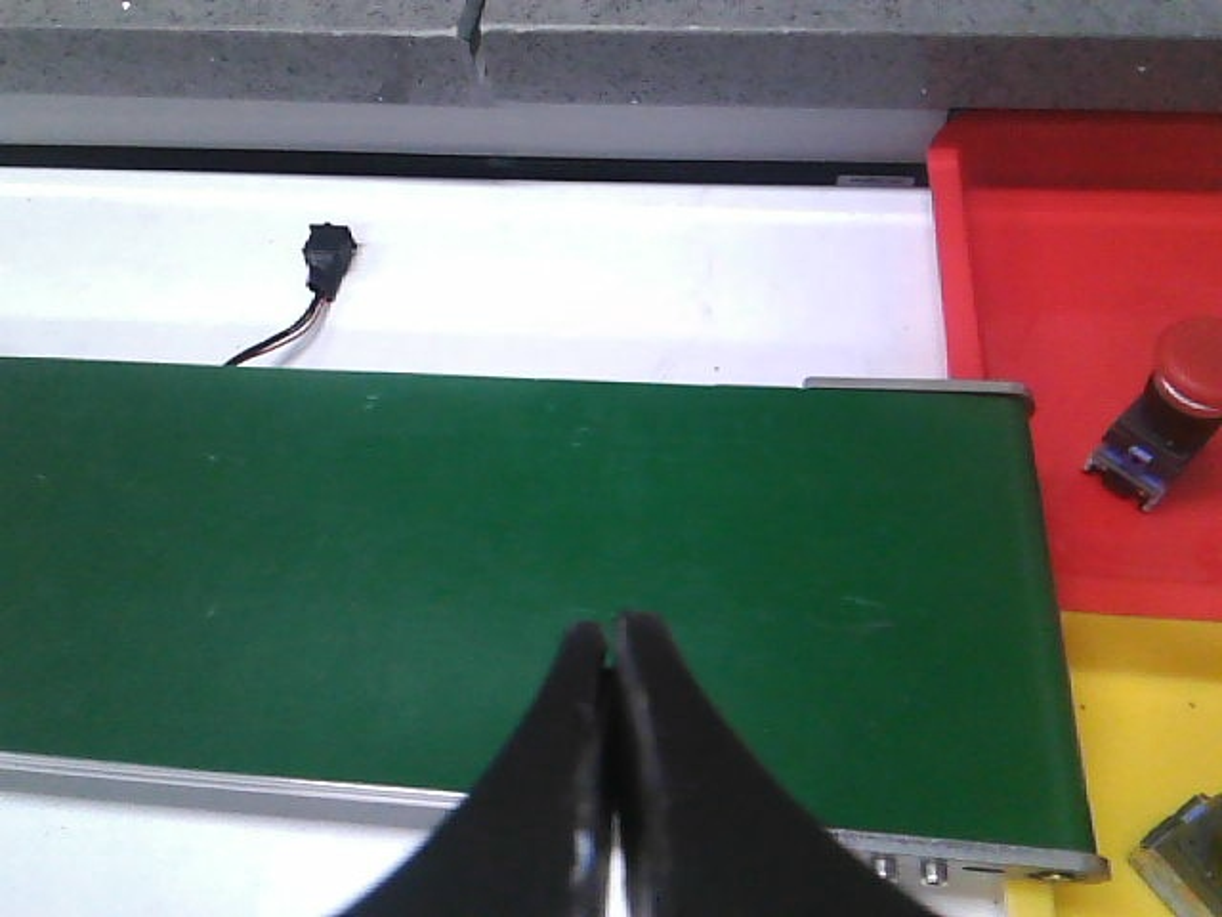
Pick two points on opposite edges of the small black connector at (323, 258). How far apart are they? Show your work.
Real size: about 2.1 cm
Edges: (304, 252), (347, 267)
Size in the image = sqrt((347 - 304)^2 + (267 - 252)^2) = 46 px
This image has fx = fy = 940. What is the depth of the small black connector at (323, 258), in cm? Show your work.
Depth = focal length * real size / size in the image = 940 * 2.1 / 46 = 42.9 cm
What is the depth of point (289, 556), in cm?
31.9
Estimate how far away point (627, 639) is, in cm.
10.9
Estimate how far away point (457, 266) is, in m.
0.47
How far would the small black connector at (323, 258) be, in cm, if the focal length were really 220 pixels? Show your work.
Depth = focal length * real size / size in the image = 220 * 2.1 / 46 = 10.0 cm
